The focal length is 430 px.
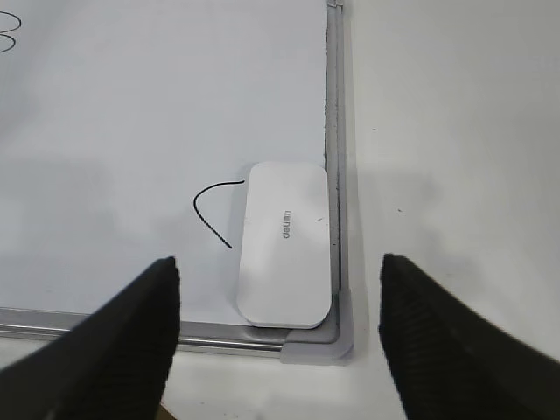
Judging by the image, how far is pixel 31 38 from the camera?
48.4 centimetres

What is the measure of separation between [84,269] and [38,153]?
0.134 metres

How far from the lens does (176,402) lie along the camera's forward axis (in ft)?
0.910

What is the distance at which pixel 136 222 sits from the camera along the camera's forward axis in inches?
13.57

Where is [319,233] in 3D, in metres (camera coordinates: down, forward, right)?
(0.027, 0.299, 0.026)

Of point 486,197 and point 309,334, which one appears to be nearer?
point 309,334

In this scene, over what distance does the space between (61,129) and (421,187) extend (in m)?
0.332

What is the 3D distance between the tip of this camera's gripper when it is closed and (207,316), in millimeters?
195

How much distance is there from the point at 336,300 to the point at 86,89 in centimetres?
32.4

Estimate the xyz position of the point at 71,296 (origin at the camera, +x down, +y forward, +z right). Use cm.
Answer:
(7.3, 31.0, -15.1)

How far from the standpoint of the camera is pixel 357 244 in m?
0.342

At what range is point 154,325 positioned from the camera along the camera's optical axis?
98 mm

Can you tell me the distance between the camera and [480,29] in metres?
0.501

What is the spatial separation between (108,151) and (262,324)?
0.221m

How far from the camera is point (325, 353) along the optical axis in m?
0.277

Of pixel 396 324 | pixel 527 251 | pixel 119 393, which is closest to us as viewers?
pixel 119 393

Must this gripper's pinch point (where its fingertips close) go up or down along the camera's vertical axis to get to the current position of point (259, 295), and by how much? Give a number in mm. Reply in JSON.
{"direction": "down", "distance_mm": 40}

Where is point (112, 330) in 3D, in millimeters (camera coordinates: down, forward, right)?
(26, 82, -32)

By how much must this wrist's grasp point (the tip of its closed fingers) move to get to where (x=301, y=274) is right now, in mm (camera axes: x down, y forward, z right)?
(28, 163, 14)

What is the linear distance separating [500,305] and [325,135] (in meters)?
0.199

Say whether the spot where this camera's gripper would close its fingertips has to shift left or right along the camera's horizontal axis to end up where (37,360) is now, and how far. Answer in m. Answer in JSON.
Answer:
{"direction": "left", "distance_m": 0.040}

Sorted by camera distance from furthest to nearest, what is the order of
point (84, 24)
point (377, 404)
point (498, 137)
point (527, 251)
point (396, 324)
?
point (84, 24), point (498, 137), point (527, 251), point (377, 404), point (396, 324)

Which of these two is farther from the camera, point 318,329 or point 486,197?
point 486,197

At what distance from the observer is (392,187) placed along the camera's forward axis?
14.69 inches

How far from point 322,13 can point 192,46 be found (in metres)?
0.159

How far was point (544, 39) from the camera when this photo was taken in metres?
0.491

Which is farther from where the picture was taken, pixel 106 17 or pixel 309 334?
pixel 106 17
